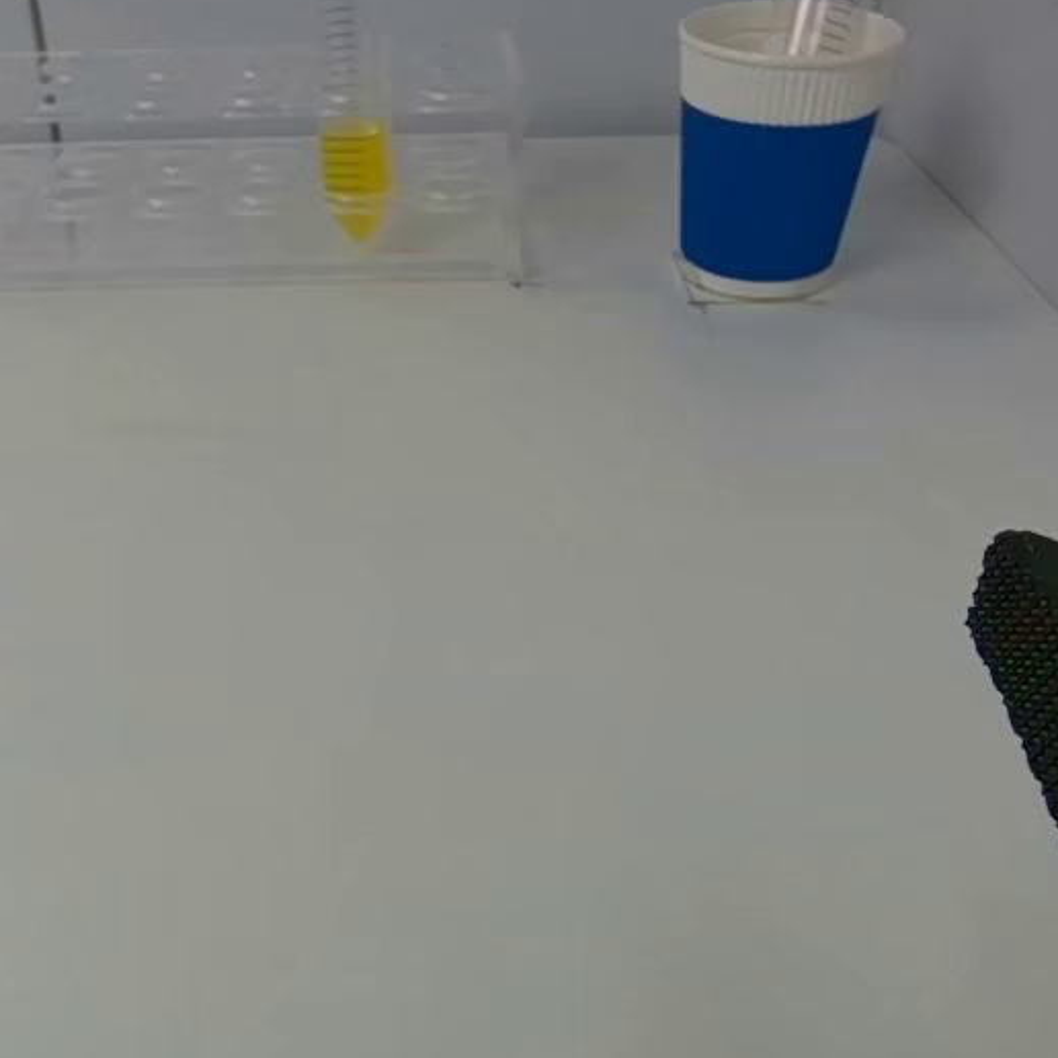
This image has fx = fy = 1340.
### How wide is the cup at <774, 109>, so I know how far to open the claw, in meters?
Around 0.063 meters

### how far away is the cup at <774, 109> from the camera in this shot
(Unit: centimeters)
Around 45.2 centimeters

